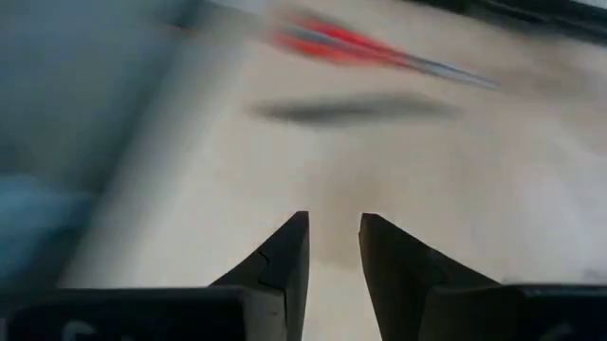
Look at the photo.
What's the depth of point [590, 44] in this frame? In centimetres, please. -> 39.5 centimetres.
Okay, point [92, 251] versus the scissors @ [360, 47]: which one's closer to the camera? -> Going with point [92, 251].
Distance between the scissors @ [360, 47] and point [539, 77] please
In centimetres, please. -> About 19.7 centimetres.
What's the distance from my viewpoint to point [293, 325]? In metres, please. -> Depth: 0.068 metres.
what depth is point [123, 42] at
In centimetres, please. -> That's 24.2 centimetres.
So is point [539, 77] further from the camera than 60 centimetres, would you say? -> no
